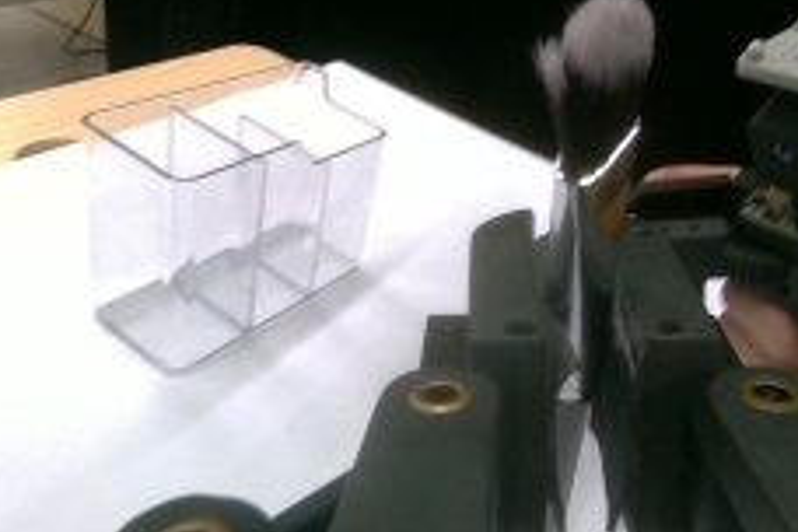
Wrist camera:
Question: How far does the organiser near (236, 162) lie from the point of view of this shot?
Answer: About 0.297 meters.

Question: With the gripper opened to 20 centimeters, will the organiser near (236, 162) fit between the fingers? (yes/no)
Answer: Yes.

